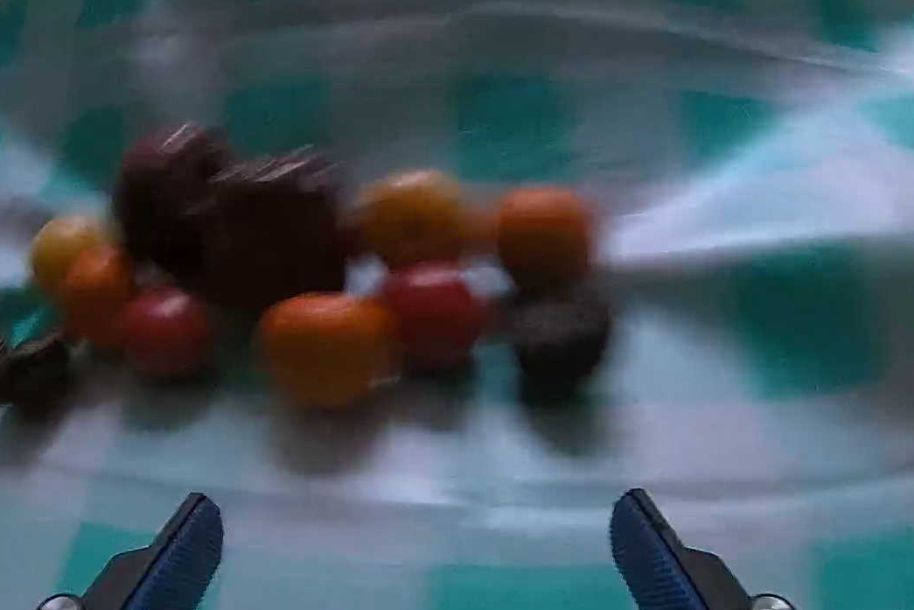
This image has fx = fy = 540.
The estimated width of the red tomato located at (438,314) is 0.028 m.
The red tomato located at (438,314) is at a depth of 0.165 m.
